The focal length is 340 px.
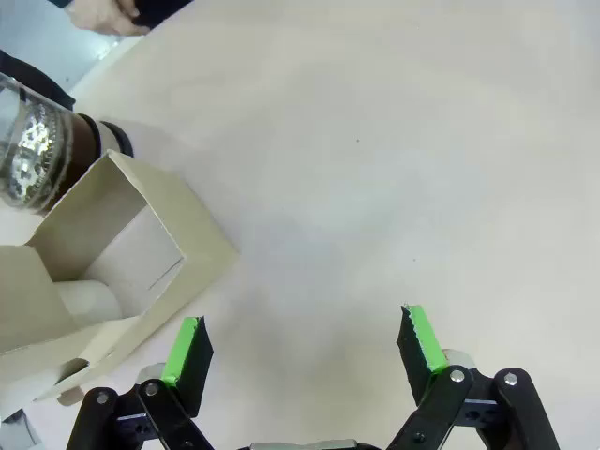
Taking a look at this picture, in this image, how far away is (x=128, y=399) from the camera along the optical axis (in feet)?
0.288

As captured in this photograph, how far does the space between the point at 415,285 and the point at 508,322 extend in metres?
0.083

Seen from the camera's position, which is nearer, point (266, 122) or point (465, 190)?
point (465, 190)

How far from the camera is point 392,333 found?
230 mm

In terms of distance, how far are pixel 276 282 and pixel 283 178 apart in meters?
0.077

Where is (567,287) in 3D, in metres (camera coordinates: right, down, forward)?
(0.217, 0.046, 0.212)

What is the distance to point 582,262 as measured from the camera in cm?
21.1

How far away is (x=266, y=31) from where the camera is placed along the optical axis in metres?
0.262

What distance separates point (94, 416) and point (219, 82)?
0.260 meters

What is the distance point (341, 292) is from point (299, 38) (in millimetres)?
210

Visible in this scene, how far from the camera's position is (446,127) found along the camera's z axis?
0.773 feet

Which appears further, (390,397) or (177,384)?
(390,397)

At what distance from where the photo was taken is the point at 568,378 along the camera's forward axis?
0.204m

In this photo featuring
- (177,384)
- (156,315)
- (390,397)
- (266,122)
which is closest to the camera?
(177,384)

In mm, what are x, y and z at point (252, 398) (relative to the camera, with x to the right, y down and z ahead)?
(-36, 131, 240)

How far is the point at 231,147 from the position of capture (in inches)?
10.13

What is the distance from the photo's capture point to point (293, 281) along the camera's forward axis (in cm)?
24.3

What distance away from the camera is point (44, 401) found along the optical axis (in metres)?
0.268

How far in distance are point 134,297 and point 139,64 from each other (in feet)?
0.720

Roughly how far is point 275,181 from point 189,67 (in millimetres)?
137

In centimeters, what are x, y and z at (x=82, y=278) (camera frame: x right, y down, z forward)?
(-20.1, 4.5, 26.8)

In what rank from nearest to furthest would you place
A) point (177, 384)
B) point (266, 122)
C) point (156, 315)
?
point (177, 384)
point (156, 315)
point (266, 122)

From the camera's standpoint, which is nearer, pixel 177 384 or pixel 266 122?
pixel 177 384
